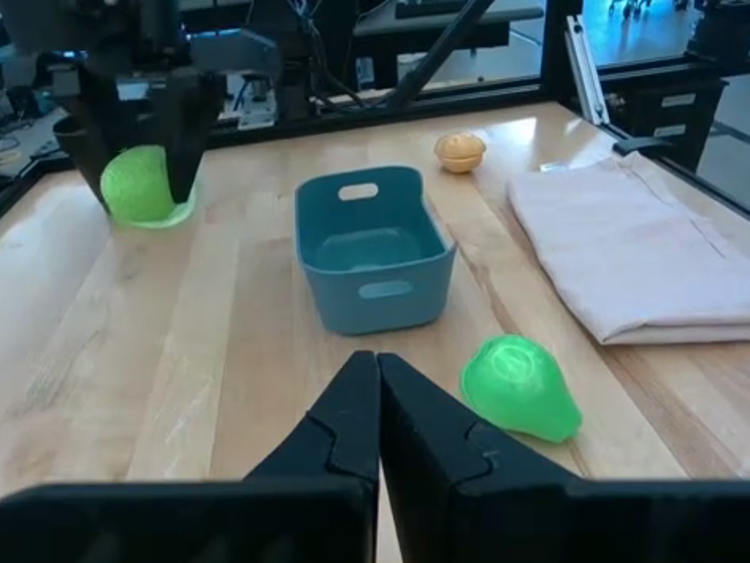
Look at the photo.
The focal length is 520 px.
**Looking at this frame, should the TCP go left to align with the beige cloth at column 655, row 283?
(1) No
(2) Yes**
1

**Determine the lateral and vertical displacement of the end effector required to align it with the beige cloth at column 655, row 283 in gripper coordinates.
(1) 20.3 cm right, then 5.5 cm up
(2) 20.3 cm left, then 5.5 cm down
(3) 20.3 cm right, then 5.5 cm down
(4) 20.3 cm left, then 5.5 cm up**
3

